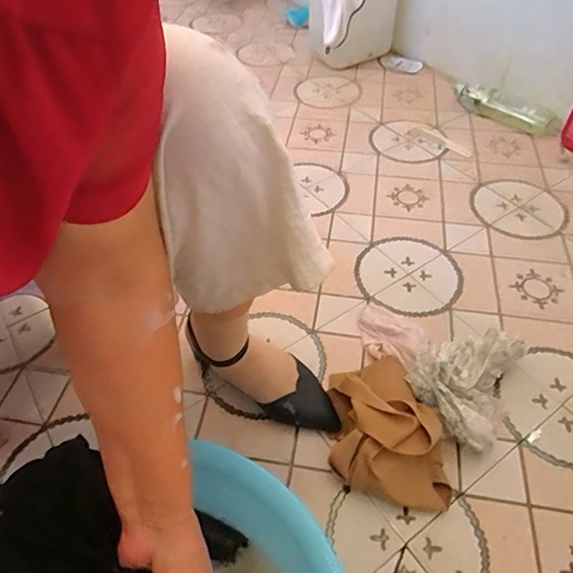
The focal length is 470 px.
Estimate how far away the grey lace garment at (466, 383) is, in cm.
62.5
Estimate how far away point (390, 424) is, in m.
0.565
